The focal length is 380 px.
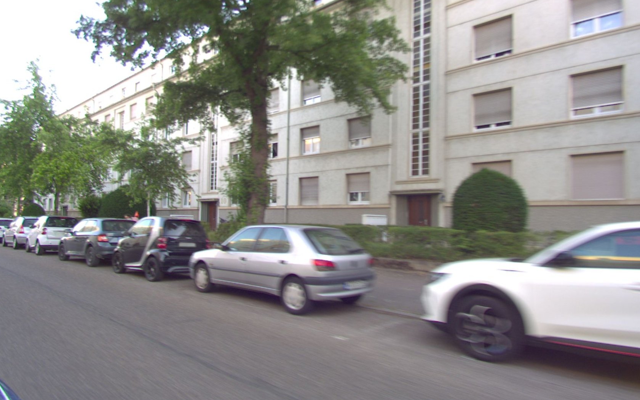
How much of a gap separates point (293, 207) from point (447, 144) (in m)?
9.99

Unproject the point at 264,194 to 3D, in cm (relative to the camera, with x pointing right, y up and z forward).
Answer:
(-202, 21, 1373)

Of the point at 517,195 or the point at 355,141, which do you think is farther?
the point at 355,141

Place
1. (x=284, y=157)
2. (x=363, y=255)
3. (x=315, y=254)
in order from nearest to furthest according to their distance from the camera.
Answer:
(x=315, y=254)
(x=363, y=255)
(x=284, y=157)

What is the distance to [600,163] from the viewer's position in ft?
46.8

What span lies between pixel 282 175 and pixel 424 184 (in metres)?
9.65

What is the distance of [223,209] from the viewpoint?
92.5 ft

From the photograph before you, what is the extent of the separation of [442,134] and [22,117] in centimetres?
2809

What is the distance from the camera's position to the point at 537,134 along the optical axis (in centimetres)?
1538

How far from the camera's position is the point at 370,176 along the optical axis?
20305 millimetres

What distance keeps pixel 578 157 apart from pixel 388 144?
26.3 feet

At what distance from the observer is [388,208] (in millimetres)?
19427

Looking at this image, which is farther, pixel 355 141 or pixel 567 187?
pixel 355 141

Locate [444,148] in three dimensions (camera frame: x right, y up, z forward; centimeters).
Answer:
(576, 231, 1785)

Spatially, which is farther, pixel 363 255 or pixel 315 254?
pixel 363 255

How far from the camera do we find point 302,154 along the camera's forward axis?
23.7 m

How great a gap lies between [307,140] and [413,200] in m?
8.10

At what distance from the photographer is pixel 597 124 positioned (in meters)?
14.2

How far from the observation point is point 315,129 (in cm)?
2307

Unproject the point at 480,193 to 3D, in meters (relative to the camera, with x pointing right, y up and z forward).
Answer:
(4.48, 0.16, 10.83)

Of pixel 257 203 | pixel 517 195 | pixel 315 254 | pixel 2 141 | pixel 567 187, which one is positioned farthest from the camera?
pixel 2 141

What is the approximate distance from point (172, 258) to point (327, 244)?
4.50 meters

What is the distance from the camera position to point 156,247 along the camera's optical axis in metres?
8.71
